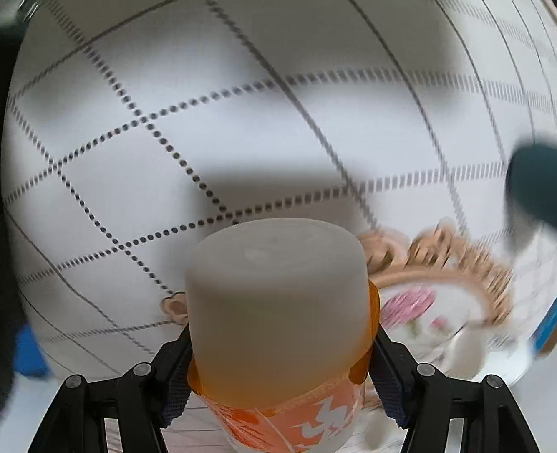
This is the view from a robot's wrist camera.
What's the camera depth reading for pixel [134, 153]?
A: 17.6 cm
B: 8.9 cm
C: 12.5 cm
C
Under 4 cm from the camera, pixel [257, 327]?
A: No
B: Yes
A
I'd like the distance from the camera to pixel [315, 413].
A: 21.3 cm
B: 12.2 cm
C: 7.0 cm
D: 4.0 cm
C
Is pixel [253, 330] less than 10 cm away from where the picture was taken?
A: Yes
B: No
A
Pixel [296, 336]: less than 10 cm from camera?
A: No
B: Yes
B
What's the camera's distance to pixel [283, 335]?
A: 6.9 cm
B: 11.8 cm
A
